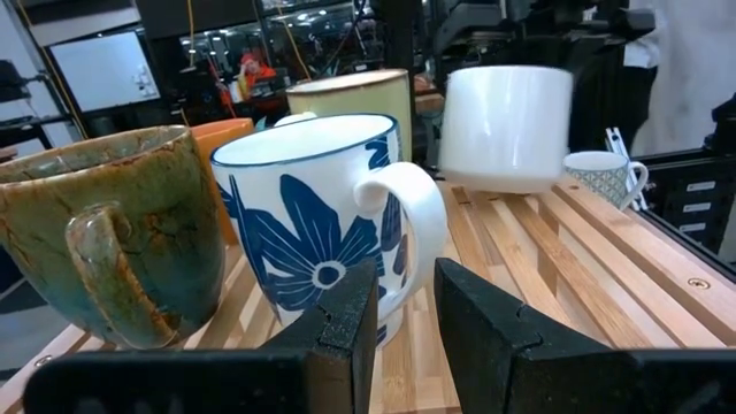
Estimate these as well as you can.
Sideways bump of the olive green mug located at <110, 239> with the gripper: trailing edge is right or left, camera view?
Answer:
Right
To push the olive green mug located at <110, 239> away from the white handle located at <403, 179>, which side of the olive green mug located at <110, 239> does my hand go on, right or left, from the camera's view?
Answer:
Right
